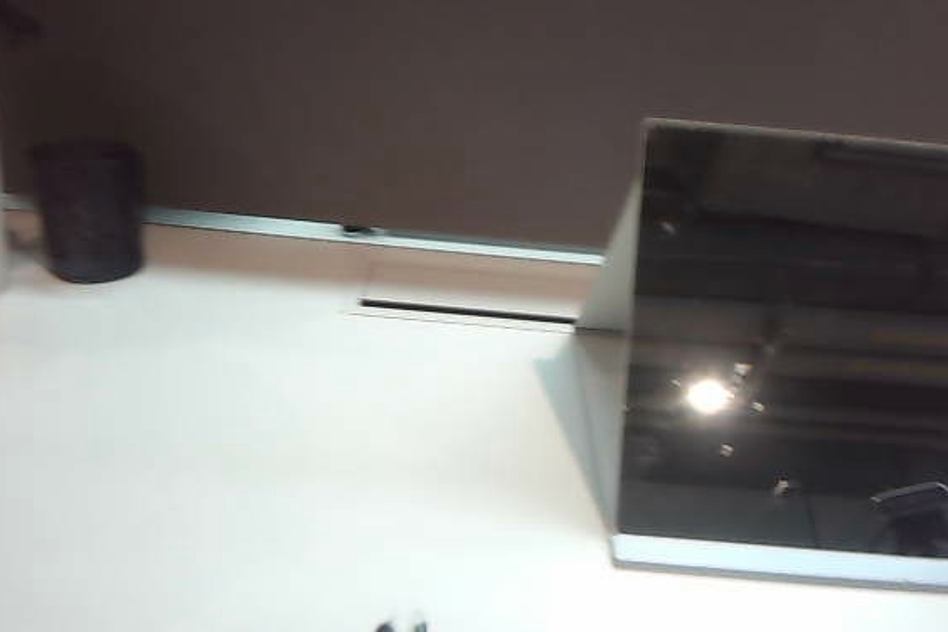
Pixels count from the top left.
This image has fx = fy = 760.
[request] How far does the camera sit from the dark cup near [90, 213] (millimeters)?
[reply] 578 mm
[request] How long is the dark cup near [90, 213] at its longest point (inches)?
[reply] 4.4 in
